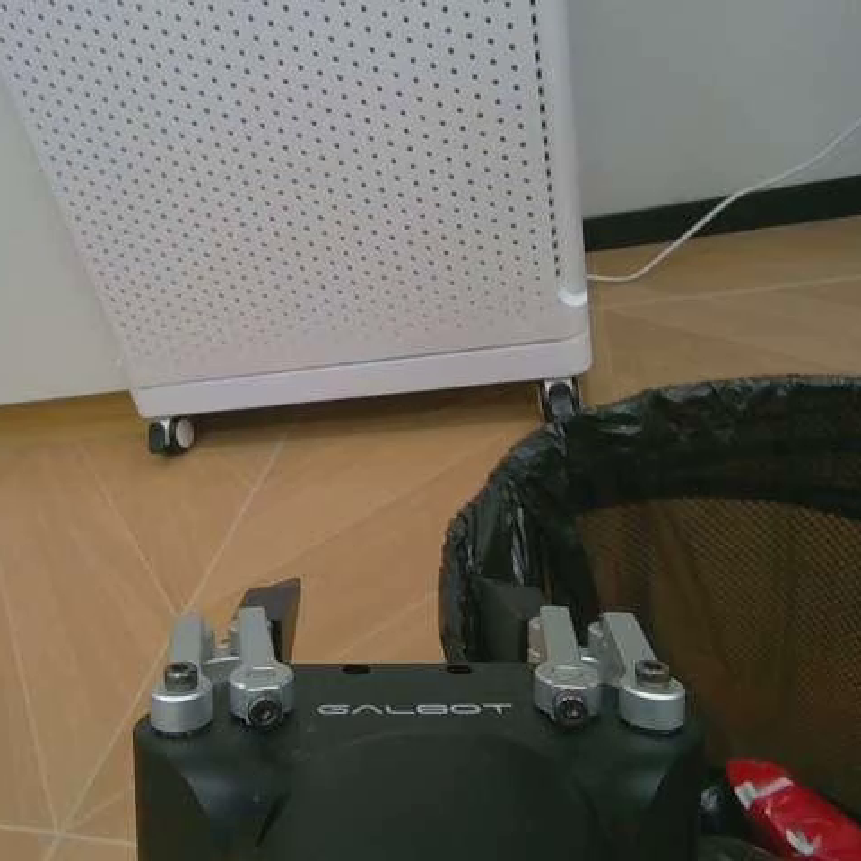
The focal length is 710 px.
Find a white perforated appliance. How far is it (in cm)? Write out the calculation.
Position in the image: (314, 196)
Opposite edges: (63, 210), (575, 171)
Size in pixels = √((575 - 63)² + (210 - 171)²) = 513 px
True size ≈ 53.3 cm
Depth = focal length × true size / size in pixels = 710 × 53.3 / 513 = 73.8 cm
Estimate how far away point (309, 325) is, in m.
0.778
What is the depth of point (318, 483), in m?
0.806
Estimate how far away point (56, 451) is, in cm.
100.3
